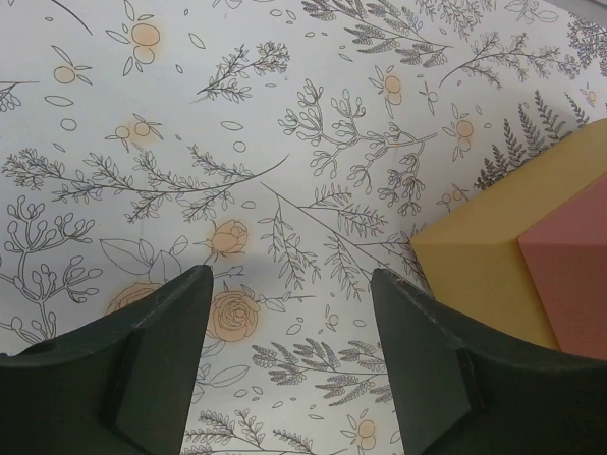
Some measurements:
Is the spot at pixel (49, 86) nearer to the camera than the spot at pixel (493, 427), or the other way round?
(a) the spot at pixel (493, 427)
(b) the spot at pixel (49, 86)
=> a
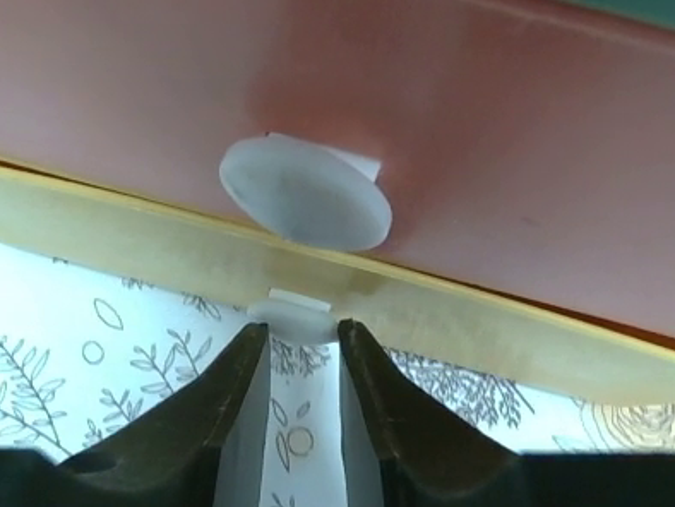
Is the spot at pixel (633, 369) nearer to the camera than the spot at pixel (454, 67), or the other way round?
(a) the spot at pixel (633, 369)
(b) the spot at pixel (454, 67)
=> b
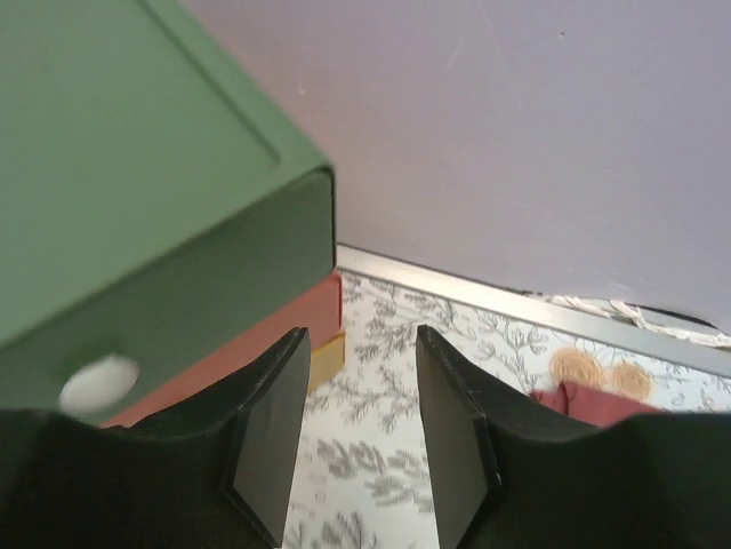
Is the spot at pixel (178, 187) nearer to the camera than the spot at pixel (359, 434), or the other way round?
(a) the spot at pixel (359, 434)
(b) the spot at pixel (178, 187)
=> b
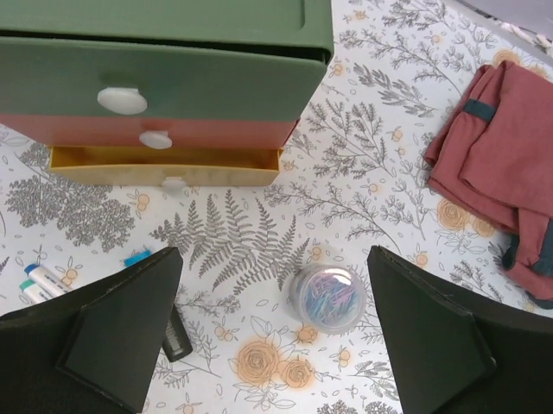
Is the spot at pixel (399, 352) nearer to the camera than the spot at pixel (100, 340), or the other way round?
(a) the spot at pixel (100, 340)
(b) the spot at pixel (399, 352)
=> a
